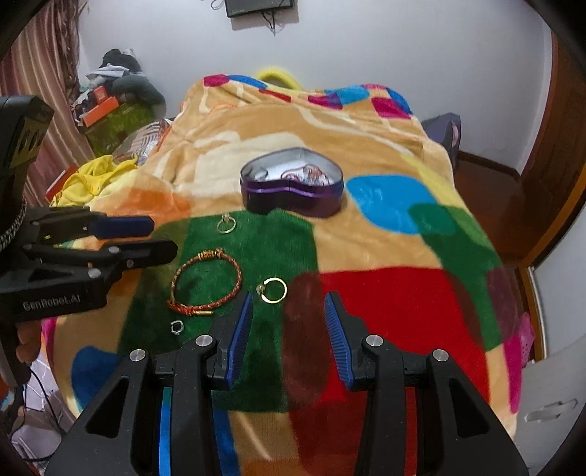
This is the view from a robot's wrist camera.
1. the purple heart-shaped tin, width
A. 39 cm
B. 19 cm
C. 79 cm
D. 9 cm
D. 9 cm
2. Given the purple heart-shaped tin and the stone, return the one closer to the camera.
A. the stone
B. the purple heart-shaped tin
A. the stone
